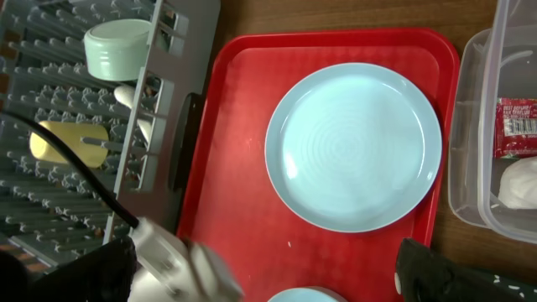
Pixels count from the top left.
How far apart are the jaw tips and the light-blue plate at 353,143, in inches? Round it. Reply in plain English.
Roughly 9 in.
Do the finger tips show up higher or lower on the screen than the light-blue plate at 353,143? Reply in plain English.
The finger tips are lower in the image.
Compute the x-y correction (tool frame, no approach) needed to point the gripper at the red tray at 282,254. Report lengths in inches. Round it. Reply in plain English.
Jog 1 in to the right and 7 in down.
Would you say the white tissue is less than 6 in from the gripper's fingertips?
nope
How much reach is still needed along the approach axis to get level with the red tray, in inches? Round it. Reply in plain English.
About 7 in along the axis.
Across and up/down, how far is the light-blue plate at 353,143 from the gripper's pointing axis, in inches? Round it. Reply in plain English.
The in-plane displacement from the gripper axis to the light-blue plate at 353,143 amounts to 4 in to the right and 2 in down.
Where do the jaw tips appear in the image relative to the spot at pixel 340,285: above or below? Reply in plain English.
In the image, the jaw tips are above the spot at pixel 340,285.
